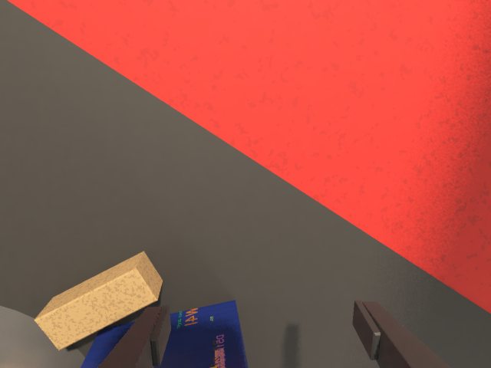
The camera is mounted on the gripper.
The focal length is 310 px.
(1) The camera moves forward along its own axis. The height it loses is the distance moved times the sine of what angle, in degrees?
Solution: 76°.
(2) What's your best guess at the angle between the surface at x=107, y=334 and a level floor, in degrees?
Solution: 90°.
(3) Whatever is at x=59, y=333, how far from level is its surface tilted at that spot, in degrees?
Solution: 0°.
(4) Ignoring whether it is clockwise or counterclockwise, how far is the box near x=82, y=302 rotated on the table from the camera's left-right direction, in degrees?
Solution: 26°.
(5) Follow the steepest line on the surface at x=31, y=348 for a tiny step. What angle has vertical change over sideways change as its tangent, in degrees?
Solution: 86°.
